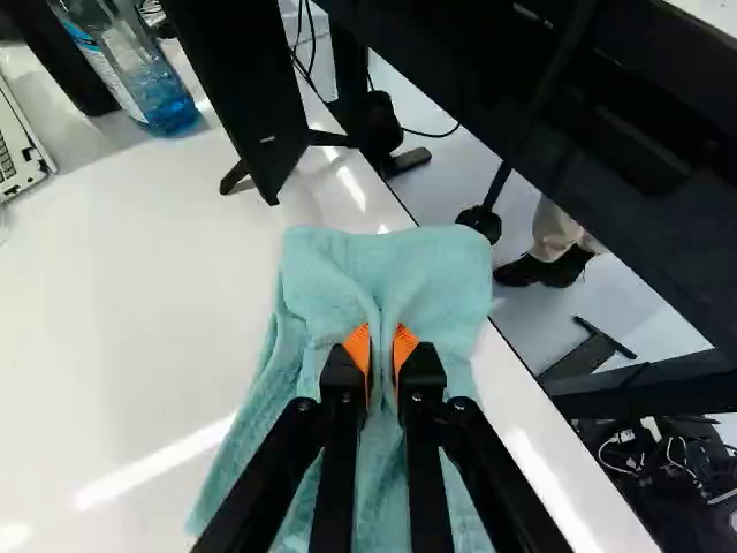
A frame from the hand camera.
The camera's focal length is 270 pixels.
The point at <232, 289> has a depth from the camera of 23.2 centimeters.
Seen from the camera, the point at <343, 301> lies at a depth of 21.5 centimeters.
In the real scene, the point at <343, 301> and the point at <516, 521> are separated by 16.2 centimeters, point to point.
When the point at <582, 252> and the point at <291, 537> are compared by distance to the camera, the closer is the point at <291, 537>.
The z-distance from the camera to the point at <516, 521> is 8.0 centimeters.
Straight-line distance, the point at <232, 289> to the point at <180, 60>: 41.0 centimeters.
Comparing the point at <276, 133> with the point at <180, 60>, the nearer to the camera is the point at <276, 133>.
Going straight from the point at <276, 133> to the point at <291, 537> covers 25.8 centimeters.
